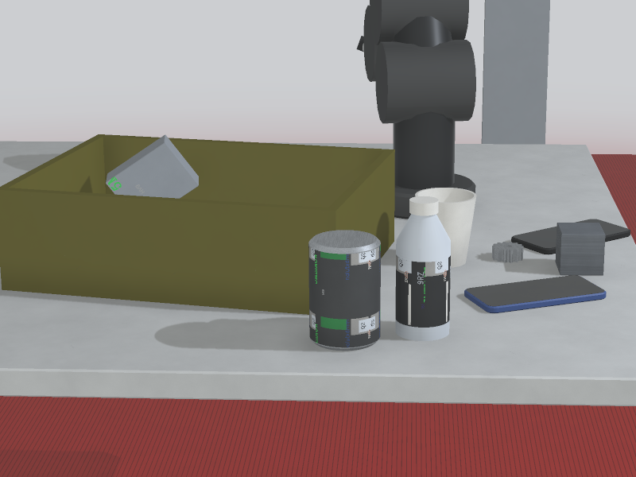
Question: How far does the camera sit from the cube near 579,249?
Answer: 5.8 feet.

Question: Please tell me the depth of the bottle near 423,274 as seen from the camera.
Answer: 5.1 feet.

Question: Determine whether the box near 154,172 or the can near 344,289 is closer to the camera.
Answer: The can.

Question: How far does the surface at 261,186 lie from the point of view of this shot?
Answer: 6.4 feet.

